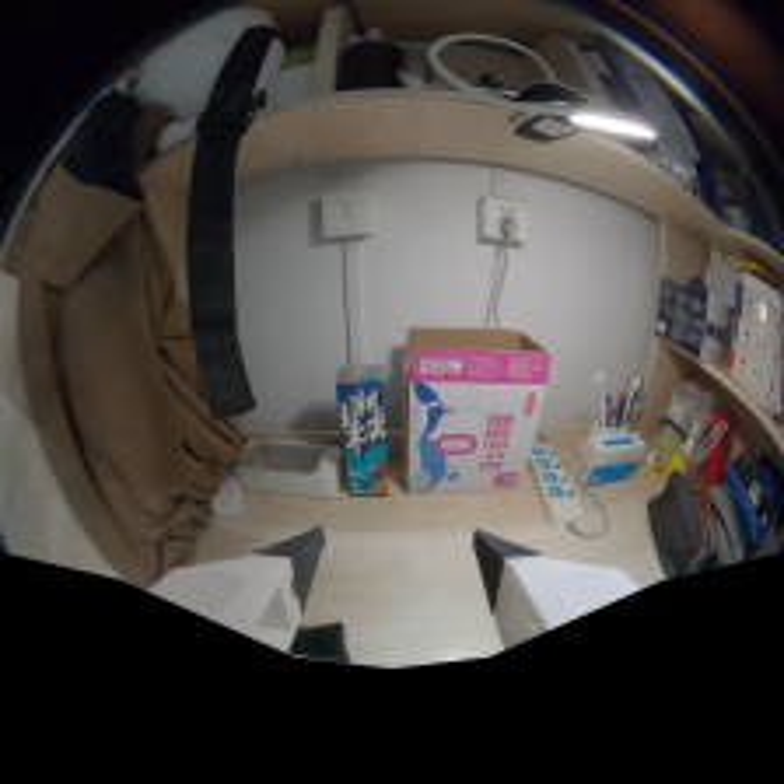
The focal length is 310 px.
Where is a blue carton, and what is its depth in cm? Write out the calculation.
Pixel: (362, 435)
Opposite edges: (343, 432), (381, 429)
Span in pixels = sqrt((381 - 343)^2 + (432 - 429)^2) = 38 px
Physical span: about 6.1 cm
Distance from the camera = focal length * physical span / span in pixels = 310 * 6.1 / 38 = 49.8 cm
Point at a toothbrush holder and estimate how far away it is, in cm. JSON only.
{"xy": [614, 449], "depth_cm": 47.7}
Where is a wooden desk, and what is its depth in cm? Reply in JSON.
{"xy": [411, 523], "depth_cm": 49.1}
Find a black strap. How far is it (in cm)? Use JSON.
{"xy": [222, 264], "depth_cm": 23.3}
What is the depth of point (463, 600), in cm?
35.2
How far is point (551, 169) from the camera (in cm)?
38.4
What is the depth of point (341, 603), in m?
0.35
